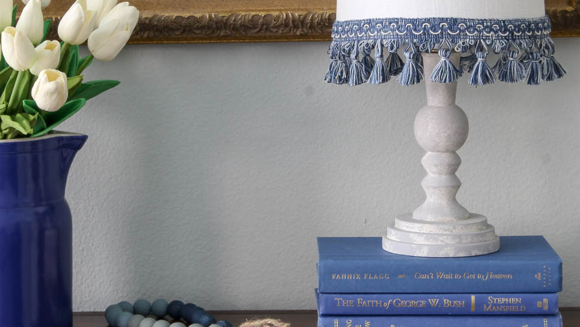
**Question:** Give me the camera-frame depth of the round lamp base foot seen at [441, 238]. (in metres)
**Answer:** 1.202 metres.

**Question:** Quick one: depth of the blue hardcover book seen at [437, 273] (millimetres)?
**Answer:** 1171 millimetres.

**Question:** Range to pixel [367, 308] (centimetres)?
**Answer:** 117.5 centimetres.

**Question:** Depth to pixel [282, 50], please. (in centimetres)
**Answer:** 138.0 centimetres.

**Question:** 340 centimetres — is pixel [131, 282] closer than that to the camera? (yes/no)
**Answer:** Yes.

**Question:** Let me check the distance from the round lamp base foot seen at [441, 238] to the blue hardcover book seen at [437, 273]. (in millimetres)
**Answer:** 44 millimetres.

